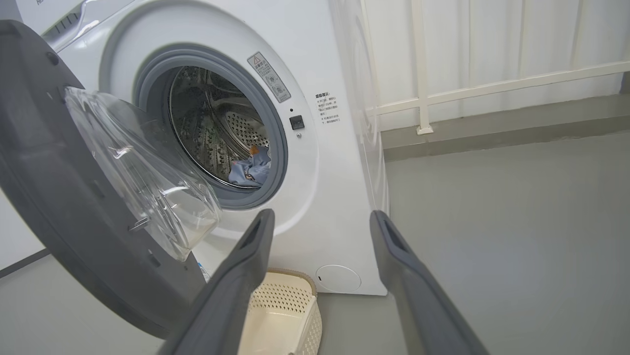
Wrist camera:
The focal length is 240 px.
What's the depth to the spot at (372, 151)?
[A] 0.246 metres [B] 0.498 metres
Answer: [B] 0.498 metres
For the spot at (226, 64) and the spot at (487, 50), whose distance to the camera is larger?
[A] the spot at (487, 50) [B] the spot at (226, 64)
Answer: [A] the spot at (487, 50)
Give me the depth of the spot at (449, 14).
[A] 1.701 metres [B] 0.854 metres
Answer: [B] 0.854 metres
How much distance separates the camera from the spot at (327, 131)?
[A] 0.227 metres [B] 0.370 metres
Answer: [B] 0.370 metres
